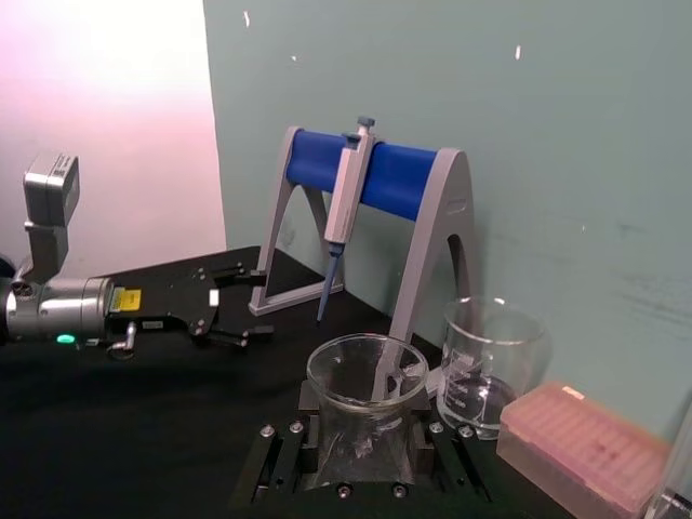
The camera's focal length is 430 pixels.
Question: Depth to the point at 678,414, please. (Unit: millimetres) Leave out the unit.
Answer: 358

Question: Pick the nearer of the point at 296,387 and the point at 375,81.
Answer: point at 296,387

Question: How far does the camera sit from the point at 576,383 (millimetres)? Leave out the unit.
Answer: 427

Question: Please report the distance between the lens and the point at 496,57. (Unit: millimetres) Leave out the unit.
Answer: 424

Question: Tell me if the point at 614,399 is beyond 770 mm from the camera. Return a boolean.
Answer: False

